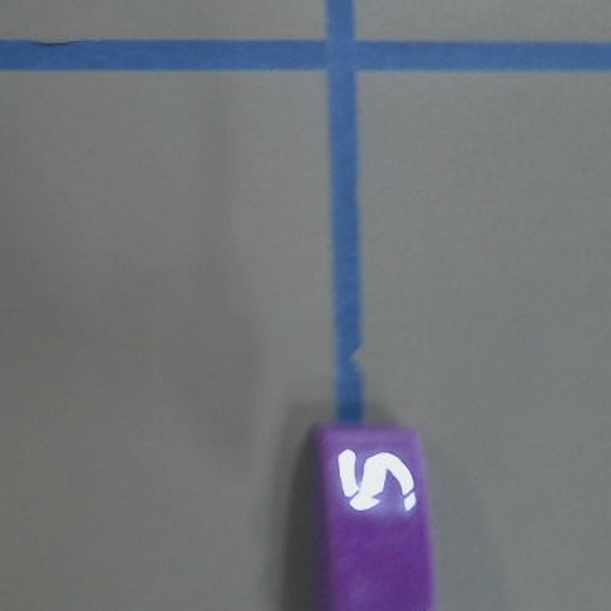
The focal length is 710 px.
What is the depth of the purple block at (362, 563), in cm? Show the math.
Actual span ≈ 3.4 cm
Edges: (319, 565), (431, 562)
Span in pixels = √((431 - 319)² + (565 - 562)²) = 112 px
Depth = focal length × actual span / span in pixels = 710 × 3.4 / 112 = 21.6 cm
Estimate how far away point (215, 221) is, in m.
0.240
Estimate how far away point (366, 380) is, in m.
0.245
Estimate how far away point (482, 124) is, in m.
0.244
